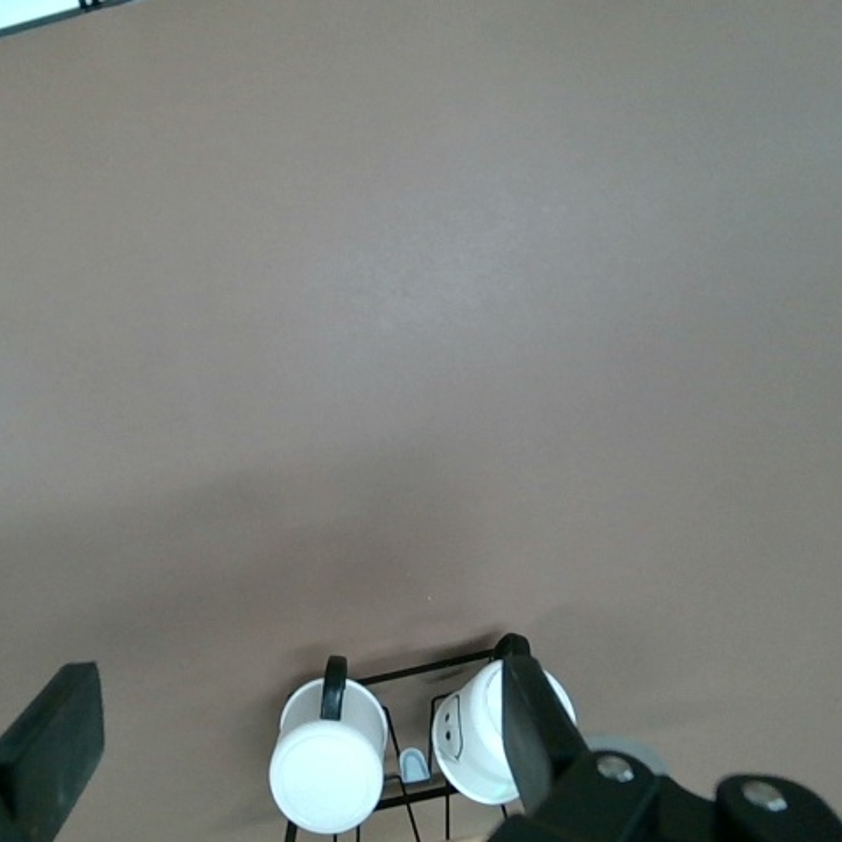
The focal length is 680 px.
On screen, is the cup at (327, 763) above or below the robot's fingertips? below
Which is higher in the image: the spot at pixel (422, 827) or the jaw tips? the jaw tips
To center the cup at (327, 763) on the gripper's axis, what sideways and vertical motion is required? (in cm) left 0.2 cm and down 23.0 cm
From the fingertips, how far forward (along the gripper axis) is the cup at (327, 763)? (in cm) 31.3 cm
